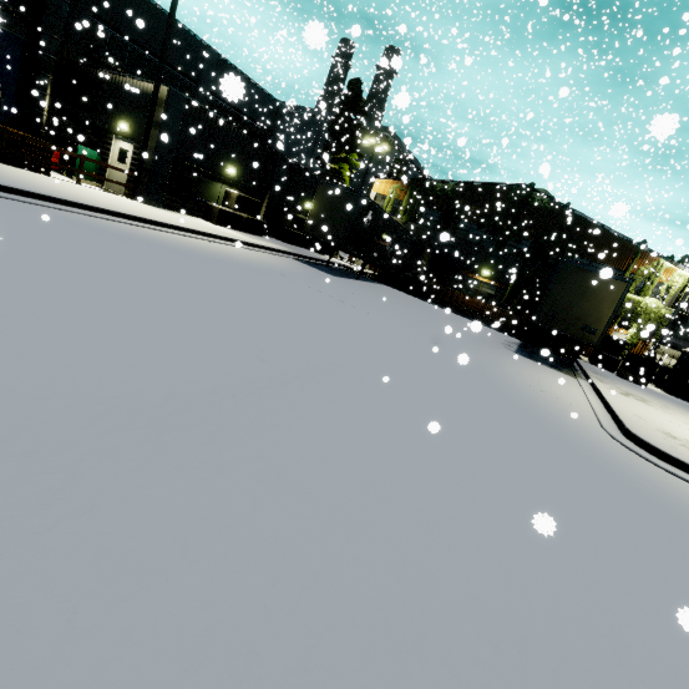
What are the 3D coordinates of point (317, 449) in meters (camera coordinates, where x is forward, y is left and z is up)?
(3.93, 0.27, -1.03)

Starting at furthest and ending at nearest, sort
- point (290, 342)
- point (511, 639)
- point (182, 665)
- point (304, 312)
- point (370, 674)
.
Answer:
point (304, 312) > point (290, 342) > point (511, 639) > point (370, 674) > point (182, 665)

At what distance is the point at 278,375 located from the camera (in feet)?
17.5

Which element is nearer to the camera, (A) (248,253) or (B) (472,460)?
(B) (472,460)

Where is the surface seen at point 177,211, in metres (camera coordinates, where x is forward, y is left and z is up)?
(20.01, 8.30, 6.65)

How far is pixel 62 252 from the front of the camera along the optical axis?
734cm

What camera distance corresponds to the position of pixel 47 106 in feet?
63.9

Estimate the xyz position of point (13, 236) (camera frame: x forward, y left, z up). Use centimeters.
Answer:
(722, 592, 194)

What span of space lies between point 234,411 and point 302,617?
220 centimetres

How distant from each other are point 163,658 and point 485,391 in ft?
25.6

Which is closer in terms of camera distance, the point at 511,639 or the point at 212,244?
the point at 511,639

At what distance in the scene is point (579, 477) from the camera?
18.7 feet

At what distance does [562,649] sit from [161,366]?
14.0 ft

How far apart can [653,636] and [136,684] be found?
3631 mm

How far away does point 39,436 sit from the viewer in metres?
2.83

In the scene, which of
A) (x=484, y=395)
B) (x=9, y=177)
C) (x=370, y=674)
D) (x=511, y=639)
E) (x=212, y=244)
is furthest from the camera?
(x=212, y=244)

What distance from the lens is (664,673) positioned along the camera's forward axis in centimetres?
272

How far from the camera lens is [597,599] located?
127 inches

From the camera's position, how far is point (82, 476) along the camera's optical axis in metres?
2.61

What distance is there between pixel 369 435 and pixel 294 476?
1430mm

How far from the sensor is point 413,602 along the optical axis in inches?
101

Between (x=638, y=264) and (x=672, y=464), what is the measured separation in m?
24.8

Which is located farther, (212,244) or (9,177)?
(212,244)
